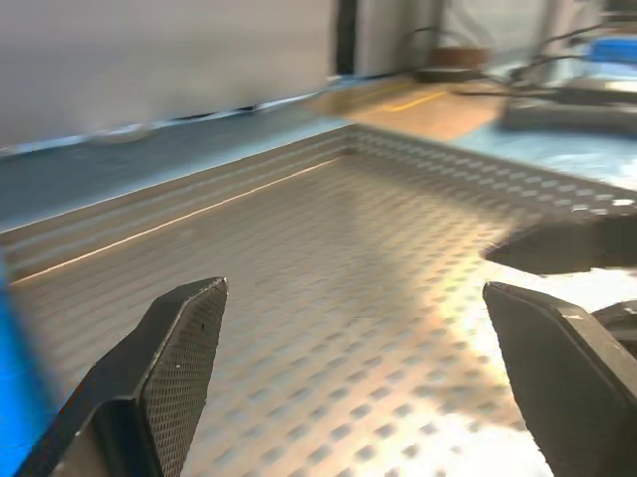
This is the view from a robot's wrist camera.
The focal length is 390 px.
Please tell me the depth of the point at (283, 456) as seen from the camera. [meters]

~0.18 meters

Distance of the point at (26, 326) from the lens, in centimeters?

~25 centimeters

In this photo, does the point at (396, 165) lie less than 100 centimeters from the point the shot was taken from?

Yes

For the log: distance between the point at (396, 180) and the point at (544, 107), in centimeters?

~31 centimeters

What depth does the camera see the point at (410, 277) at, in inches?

~11 inches

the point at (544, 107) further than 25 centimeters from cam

Yes

